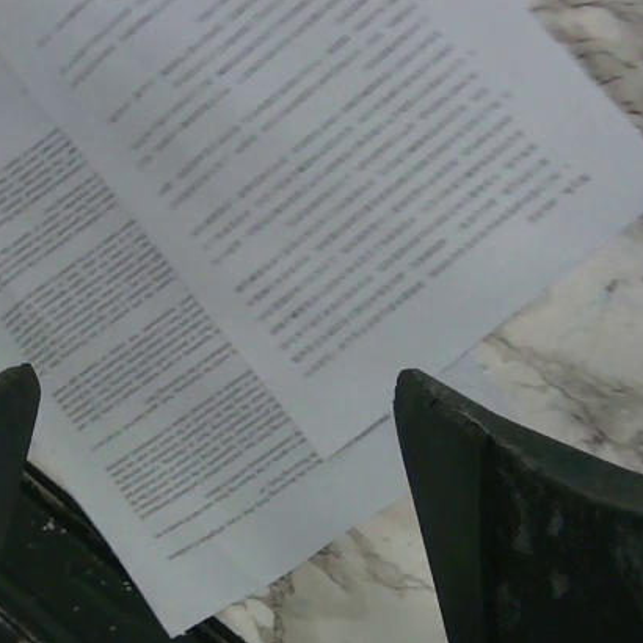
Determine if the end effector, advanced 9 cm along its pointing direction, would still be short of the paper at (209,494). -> no
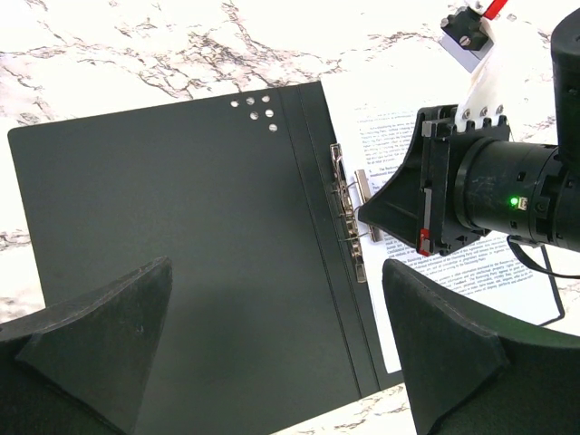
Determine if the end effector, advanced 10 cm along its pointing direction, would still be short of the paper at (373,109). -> yes
